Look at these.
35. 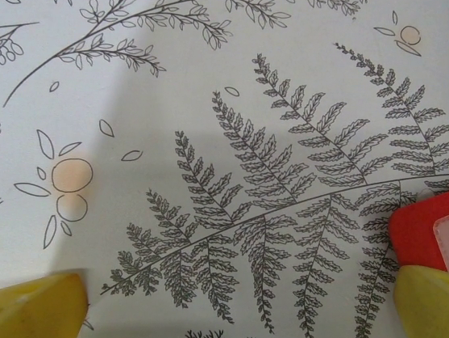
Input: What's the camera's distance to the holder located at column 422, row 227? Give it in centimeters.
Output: Approximately 9.4 cm.
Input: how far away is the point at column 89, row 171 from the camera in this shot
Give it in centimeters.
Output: 10.0 cm from the camera.
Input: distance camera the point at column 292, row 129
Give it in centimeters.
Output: Estimated at 10.5 cm.
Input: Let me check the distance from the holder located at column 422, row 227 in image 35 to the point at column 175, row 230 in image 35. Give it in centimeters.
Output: I'd say 7.6 cm.
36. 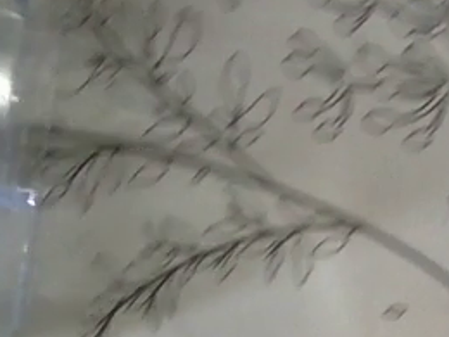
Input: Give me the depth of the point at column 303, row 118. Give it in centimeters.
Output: Around 9.9 cm.
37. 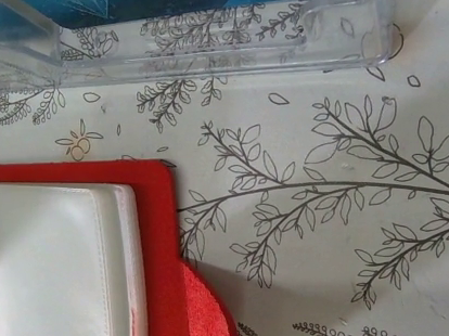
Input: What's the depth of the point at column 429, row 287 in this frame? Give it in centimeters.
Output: Depth: 9.8 cm.
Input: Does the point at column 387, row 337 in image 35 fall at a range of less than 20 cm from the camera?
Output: yes
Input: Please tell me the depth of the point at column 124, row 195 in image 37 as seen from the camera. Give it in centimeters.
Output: Close to 12.4 cm.
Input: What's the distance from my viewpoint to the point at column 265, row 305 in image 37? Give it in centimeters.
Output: 11.5 cm or so.
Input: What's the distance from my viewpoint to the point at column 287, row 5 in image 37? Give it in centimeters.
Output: The point at column 287, row 5 in image 37 sits about 10.8 cm away.
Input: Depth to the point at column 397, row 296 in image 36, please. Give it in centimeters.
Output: 10.3 cm.
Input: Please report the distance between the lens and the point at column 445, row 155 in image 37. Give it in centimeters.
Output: About 9.5 cm from the camera.
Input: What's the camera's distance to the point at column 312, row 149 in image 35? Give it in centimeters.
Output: Its depth is about 10.4 cm.
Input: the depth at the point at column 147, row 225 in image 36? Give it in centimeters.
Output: Its depth is about 9.8 cm.
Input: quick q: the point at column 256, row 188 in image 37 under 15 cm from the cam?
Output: yes
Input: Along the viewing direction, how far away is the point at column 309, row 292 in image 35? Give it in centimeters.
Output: 9.9 cm, roughly.
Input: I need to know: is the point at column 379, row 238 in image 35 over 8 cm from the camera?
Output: yes
